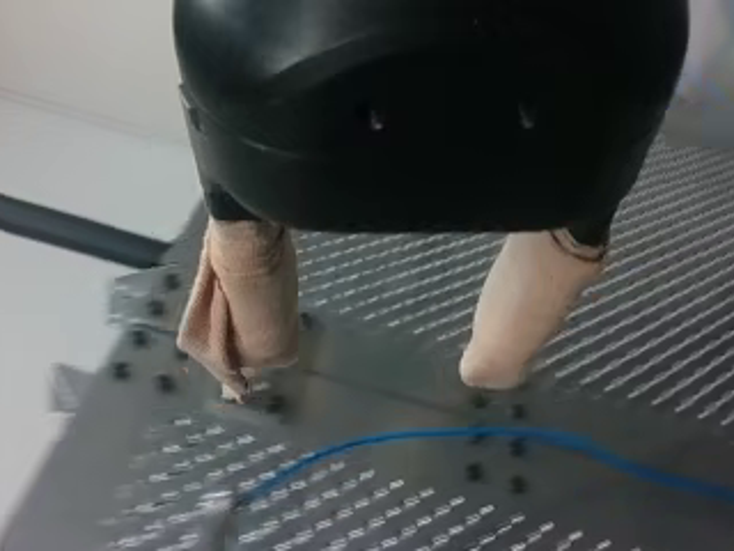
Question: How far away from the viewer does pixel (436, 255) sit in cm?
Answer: 62.2 centimeters

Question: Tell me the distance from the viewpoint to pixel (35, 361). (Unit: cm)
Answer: 125.6 centimeters

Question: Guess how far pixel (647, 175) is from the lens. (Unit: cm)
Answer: 84.0 centimeters

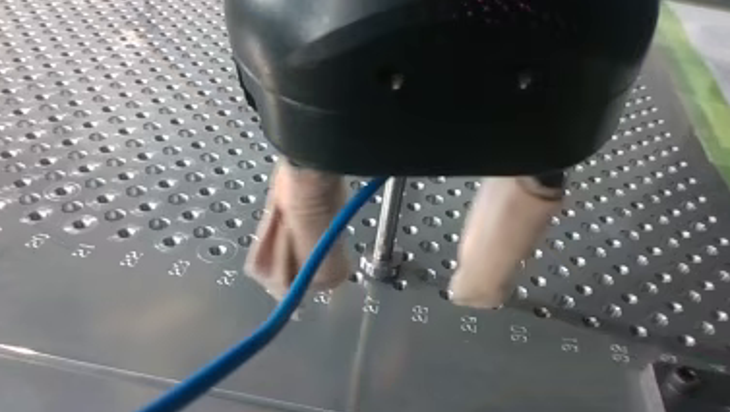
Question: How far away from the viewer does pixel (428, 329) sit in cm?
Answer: 22.8 centimeters

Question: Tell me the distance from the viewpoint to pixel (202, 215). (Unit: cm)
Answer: 27.0 centimeters

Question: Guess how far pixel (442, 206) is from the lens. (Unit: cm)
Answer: 29.9 centimeters

